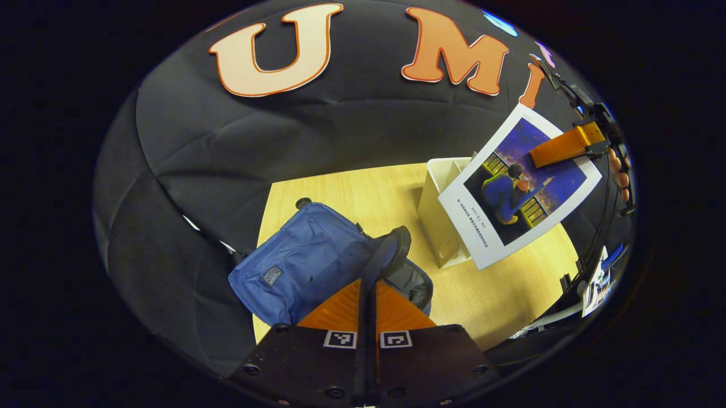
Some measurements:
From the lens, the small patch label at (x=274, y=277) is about 30.8cm away.
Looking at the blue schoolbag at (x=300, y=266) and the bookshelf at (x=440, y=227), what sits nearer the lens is the blue schoolbag.
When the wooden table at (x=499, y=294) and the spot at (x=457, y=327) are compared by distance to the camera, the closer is the spot at (x=457, y=327).
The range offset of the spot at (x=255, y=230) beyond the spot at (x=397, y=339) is 64.8cm.
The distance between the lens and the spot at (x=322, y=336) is 6.2cm.
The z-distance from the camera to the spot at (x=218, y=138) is 36.2cm.
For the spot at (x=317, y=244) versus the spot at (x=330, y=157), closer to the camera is the spot at (x=317, y=244).
